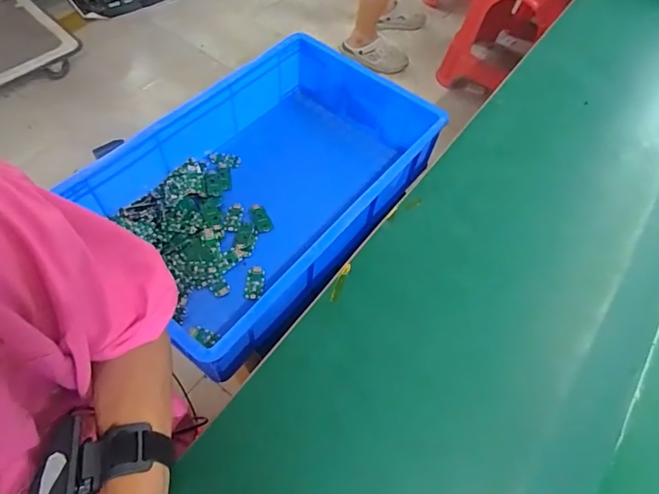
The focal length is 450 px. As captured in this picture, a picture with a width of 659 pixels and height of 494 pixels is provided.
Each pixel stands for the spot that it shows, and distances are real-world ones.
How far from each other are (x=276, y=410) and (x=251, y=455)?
0.04m

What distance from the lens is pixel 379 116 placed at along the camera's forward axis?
1.00m

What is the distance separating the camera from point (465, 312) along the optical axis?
1.603 ft

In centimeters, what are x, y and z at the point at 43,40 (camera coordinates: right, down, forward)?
(-97.6, -70.5, 155.2)

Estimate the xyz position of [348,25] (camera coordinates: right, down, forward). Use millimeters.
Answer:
(79, -922, 1892)

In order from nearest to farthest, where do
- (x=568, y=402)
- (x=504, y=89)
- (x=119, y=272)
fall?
(x=119, y=272)
(x=568, y=402)
(x=504, y=89)

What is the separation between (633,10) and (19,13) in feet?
6.15

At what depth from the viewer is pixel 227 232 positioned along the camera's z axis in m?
0.86

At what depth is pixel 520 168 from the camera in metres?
0.58

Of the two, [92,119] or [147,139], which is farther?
[92,119]

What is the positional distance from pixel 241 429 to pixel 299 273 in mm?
310

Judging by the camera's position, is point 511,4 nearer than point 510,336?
No

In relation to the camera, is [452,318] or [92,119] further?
[92,119]

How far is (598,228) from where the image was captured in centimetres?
53.5

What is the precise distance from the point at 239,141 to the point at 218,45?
1.03m

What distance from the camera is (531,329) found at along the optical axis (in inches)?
18.73

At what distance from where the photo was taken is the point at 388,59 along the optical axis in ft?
5.86

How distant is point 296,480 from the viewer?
39.2cm

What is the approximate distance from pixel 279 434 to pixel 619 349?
0.35 metres

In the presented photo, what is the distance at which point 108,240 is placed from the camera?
308mm

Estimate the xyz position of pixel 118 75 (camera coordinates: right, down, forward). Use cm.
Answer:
(-75.6, -61.5, 163.1)

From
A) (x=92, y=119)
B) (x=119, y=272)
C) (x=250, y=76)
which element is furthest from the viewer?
(x=92, y=119)

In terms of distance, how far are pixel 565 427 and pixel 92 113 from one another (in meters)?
1.64
